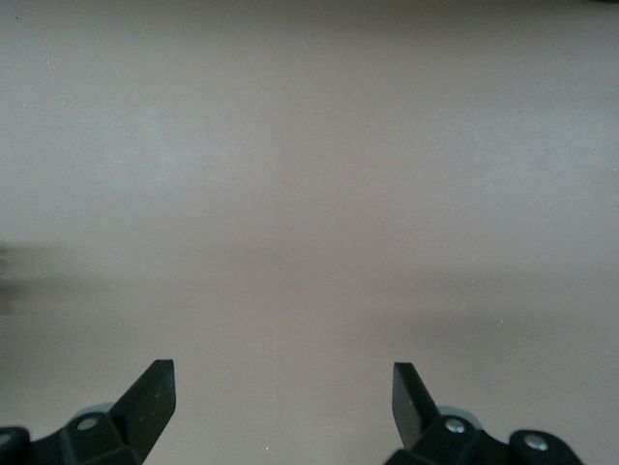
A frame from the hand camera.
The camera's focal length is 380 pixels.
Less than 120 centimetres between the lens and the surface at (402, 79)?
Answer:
yes
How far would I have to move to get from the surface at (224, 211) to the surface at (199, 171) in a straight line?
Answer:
Approximately 7.0 centimetres.
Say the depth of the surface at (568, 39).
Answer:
Maybe 53.8 centimetres.
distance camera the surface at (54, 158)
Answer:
Approximately 56.4 centimetres.
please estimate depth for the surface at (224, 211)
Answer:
It's about 56.9 centimetres away.
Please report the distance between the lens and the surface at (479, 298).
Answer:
Estimated at 57.8 centimetres.
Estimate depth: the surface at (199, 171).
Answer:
56.3 centimetres from the camera.
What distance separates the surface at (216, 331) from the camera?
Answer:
Estimated at 58.9 centimetres.
